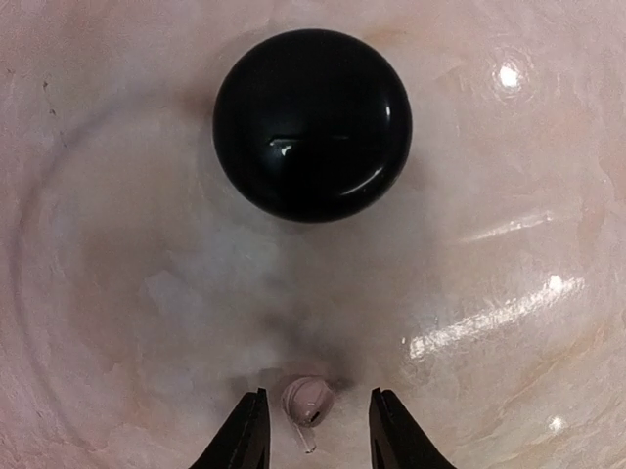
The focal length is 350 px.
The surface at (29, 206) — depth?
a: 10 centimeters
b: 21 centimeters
a
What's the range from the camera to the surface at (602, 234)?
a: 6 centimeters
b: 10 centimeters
b
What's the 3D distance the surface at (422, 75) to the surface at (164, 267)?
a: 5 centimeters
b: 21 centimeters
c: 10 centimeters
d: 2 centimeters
c
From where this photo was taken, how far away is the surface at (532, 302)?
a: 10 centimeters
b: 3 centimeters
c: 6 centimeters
a
